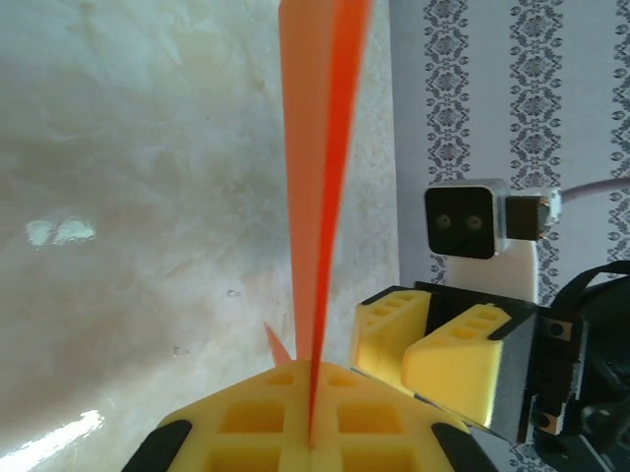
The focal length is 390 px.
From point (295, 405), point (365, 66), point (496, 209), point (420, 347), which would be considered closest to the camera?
point (295, 405)

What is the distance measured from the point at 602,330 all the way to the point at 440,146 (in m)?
0.513

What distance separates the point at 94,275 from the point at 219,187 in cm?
9.6

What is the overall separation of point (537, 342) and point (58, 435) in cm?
21.7

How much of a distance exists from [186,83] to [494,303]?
20.1cm

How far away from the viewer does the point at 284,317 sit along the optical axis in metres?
0.316

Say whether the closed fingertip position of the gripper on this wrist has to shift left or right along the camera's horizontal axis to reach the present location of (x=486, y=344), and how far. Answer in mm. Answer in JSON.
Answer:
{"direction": "right", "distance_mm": 64}

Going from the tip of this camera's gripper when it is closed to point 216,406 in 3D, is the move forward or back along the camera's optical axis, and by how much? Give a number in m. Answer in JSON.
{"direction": "back", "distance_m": 0.025}

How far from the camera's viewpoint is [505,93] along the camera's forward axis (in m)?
0.618

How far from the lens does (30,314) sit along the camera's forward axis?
146mm

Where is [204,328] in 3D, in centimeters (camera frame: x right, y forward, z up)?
(-6.2, 23.2, -5.4)

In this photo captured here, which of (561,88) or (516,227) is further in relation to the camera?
(561,88)

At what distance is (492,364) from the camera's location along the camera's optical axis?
0.139 meters

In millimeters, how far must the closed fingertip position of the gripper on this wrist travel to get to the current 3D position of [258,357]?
199

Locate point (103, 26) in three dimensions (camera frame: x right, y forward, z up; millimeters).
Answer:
(-92, 172, 96)

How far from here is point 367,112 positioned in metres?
0.499

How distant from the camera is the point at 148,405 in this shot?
0.640ft

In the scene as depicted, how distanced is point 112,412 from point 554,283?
0.664m

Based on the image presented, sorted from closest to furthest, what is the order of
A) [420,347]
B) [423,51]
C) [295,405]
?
1. [295,405]
2. [420,347]
3. [423,51]

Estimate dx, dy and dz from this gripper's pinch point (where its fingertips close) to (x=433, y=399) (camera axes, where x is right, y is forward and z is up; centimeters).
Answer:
(4.6, 5.0, -2.6)

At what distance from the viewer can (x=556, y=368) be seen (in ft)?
0.578

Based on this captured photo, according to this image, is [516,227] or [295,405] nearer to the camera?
[295,405]

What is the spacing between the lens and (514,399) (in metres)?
0.156

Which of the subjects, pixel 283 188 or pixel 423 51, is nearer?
pixel 283 188

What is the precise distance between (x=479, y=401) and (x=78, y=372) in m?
0.162

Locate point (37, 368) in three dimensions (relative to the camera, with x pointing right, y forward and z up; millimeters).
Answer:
(-105, 149, -50)

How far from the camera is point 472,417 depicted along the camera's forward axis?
0.140 metres
